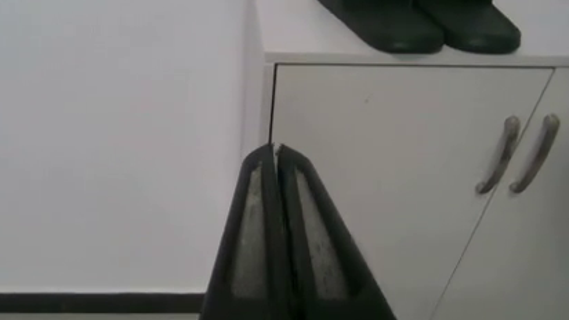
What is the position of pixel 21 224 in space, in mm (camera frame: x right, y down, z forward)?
(-476, 115, 760)

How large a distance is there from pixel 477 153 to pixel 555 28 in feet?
0.447

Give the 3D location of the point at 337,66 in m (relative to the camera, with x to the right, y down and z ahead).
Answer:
(0.040, -0.073, 0.363)

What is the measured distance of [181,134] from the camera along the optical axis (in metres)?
0.695

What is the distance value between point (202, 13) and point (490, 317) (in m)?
0.566

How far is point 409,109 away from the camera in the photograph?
1.306 ft

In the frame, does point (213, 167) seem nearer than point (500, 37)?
No

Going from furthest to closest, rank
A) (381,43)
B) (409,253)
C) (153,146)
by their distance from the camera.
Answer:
(153,146), (409,253), (381,43)

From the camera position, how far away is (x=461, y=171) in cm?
45.3

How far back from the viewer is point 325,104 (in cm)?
38.1

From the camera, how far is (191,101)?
0.666m

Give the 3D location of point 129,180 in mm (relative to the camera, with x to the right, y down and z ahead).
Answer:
(-263, 33, 732)

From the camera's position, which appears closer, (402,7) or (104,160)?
(402,7)

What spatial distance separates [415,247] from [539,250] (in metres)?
0.151

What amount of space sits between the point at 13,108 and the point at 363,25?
0.534 m

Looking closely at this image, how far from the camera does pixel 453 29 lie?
1.272 ft

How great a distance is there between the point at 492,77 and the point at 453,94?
1.28 inches

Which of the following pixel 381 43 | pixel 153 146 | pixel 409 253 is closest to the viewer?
pixel 381 43

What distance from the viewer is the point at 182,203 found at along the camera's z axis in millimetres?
776

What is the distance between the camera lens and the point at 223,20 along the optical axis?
23.81 inches

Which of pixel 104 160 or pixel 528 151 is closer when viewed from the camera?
pixel 528 151

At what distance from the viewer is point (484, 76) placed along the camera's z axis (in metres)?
0.391

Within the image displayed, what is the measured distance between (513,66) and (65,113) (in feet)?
1.895
